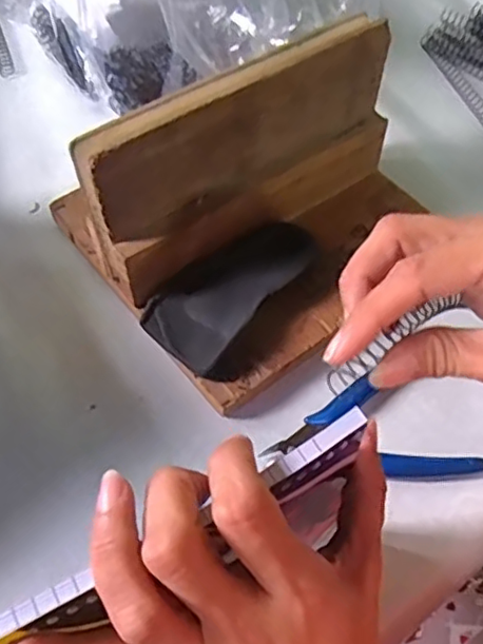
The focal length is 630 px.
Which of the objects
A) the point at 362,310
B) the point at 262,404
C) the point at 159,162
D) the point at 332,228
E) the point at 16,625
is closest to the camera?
the point at 16,625

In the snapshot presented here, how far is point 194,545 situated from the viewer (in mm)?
192

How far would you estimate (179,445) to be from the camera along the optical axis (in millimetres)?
371

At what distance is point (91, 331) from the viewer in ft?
1.349

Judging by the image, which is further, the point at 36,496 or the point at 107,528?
the point at 36,496

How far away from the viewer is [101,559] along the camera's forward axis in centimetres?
19.2

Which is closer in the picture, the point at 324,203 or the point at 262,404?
the point at 262,404

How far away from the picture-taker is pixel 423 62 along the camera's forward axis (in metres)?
0.557

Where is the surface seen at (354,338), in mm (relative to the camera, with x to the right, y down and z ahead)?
(40, 6, 225)

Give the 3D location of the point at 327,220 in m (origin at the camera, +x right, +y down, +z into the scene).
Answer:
(0.059, -0.069, 0.432)

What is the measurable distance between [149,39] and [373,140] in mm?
181

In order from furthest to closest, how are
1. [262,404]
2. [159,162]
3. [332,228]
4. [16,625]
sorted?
[332,228]
[262,404]
[159,162]
[16,625]

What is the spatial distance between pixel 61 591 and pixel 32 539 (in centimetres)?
15.7

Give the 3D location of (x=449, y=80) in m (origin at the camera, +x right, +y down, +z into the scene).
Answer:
(0.182, -0.211, 0.549)

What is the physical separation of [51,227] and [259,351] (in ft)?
0.605

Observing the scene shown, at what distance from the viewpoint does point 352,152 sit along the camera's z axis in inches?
17.01

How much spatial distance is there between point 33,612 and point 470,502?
24.9cm

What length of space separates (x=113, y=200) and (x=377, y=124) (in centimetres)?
19.5

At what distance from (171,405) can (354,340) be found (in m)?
0.184

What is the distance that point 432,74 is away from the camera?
552 millimetres

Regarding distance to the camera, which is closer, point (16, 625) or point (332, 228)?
point (16, 625)

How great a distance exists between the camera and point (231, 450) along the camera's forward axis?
8.32 inches

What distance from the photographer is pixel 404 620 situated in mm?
328
